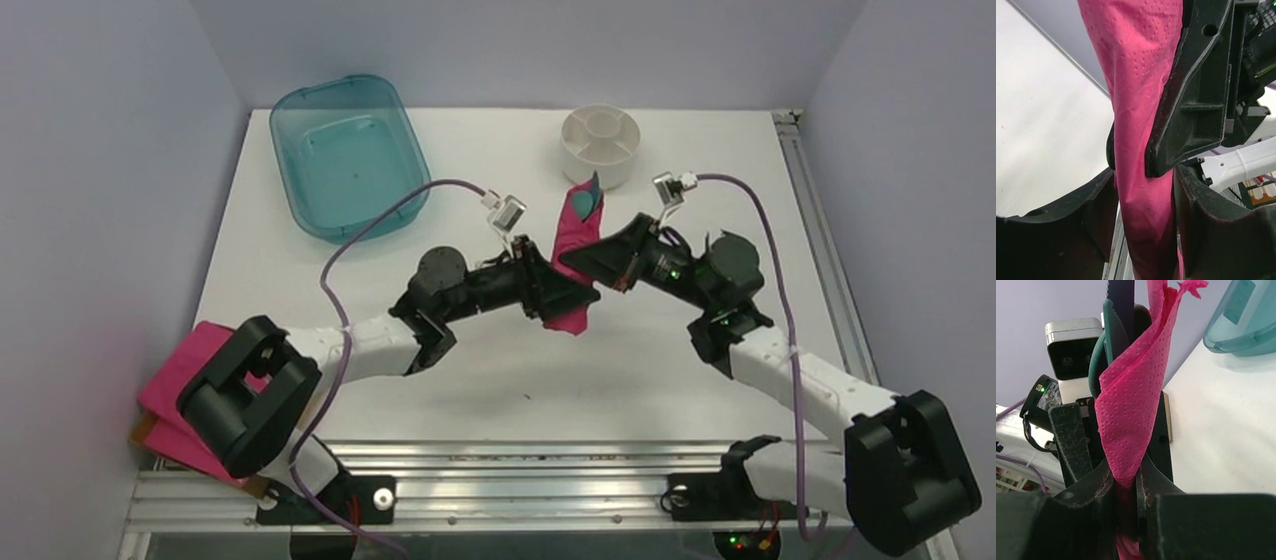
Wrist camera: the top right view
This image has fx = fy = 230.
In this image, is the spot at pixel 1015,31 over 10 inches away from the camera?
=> yes
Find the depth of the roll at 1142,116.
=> 3.1 inches
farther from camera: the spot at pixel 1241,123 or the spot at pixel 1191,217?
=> the spot at pixel 1241,123
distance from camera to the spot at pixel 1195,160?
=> 16.9 inches
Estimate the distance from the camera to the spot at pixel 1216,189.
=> 16.0 inches
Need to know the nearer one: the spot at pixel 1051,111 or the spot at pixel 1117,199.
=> the spot at pixel 1117,199
